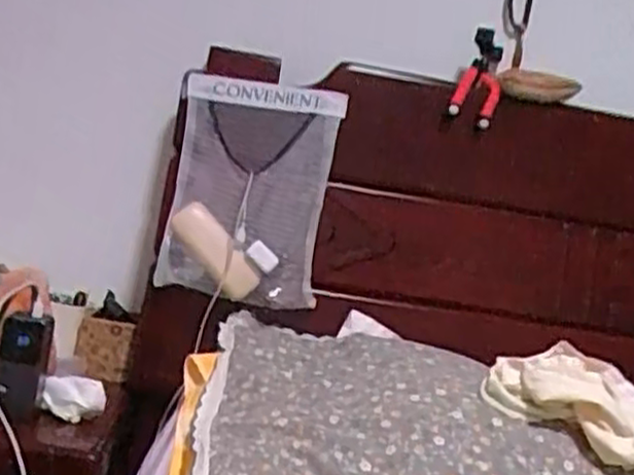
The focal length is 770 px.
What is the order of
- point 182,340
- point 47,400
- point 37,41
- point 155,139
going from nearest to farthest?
point 47,400, point 182,340, point 155,139, point 37,41

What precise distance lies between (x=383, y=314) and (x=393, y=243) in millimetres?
120

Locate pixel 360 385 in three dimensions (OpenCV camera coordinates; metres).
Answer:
(0.056, 0.190, 0.995)

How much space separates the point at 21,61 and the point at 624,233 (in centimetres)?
119.7

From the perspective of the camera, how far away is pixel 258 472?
2.616 ft

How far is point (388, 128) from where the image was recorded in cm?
144.9

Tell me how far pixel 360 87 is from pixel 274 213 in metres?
0.296

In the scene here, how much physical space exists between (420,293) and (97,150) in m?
0.689

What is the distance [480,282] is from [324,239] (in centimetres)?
27.2

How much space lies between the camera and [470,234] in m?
1.323

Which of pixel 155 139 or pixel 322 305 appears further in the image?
pixel 155 139

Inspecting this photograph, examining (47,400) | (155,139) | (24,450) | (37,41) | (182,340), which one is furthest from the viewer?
(37,41)

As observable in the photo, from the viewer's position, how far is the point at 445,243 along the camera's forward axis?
1.313m

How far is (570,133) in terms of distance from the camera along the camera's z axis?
131.7cm

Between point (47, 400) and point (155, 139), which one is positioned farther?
point (155, 139)

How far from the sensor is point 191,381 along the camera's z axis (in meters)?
1.121

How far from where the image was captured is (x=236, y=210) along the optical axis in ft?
4.106

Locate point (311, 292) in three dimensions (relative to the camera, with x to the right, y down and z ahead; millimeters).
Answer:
(-9, 89, 1248)

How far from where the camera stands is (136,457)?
122.6 centimetres

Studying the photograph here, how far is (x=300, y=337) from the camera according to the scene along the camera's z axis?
1.187m

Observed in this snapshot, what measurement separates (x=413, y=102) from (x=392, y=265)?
288 mm

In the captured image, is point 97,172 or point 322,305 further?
point 97,172

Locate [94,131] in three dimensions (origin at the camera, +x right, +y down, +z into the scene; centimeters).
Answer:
(-43.3, -20.7, 149.9)
